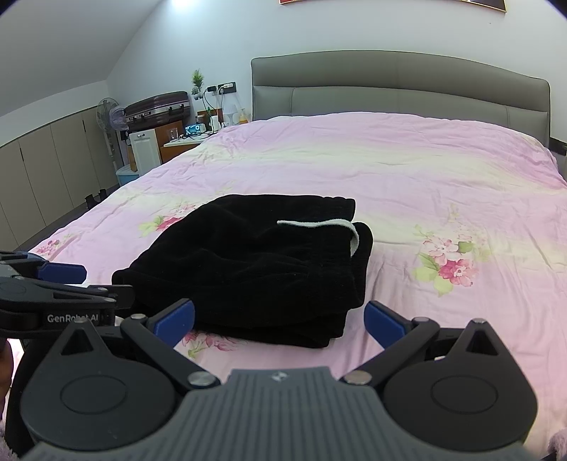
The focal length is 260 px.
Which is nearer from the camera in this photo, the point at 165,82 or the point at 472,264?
the point at 472,264

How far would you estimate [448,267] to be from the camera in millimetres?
369

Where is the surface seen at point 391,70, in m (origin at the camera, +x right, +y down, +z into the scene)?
(0.609, -0.935, 1.163)

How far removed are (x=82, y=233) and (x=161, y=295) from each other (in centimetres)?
46.4

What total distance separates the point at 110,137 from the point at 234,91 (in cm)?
177.3

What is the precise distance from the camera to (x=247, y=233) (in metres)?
0.375

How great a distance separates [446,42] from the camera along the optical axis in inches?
38.89

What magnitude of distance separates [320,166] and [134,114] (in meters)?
1.959

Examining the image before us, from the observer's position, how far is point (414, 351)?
67 mm

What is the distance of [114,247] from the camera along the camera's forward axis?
488 millimetres

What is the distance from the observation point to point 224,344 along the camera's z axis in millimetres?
293

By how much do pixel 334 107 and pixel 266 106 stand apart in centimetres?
47.4

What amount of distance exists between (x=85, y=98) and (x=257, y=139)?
2.779 metres

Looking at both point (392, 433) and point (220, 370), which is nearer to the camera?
point (392, 433)

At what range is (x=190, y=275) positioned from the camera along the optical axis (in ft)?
1.060

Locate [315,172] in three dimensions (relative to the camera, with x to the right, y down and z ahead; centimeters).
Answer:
(9.9, -19.2, 75.9)

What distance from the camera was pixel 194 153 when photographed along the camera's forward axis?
40.52 inches

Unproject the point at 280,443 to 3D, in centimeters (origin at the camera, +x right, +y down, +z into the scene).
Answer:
(0.0, 3.8, 3.7)

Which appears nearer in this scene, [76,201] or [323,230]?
[323,230]

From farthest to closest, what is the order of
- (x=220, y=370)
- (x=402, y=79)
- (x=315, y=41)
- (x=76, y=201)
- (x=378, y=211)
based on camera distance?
(x=76, y=201) → (x=315, y=41) → (x=402, y=79) → (x=378, y=211) → (x=220, y=370)

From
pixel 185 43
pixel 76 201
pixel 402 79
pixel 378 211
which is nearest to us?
pixel 378 211

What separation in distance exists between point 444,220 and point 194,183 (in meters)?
0.690

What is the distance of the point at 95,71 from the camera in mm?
2019
